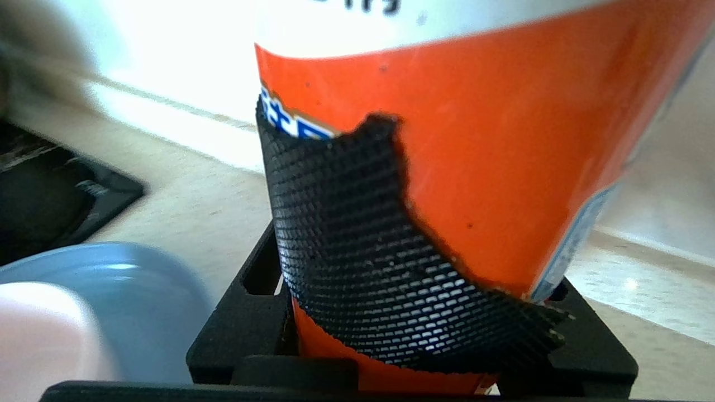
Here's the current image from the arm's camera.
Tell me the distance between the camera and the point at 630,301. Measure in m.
The point at 630,301 has a depth from the camera of 0.200 meters.
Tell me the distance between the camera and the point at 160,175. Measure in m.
The point at 160,175 has a depth from the camera of 0.313 meters.
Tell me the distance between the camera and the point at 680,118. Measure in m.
The point at 680,118 has a depth from the camera of 0.143 meters.
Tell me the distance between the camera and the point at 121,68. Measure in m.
The point at 121,68 has a depth from the camera of 0.299 meters.
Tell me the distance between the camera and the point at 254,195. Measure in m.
The point at 254,195 has a depth from the camera of 0.293 meters.
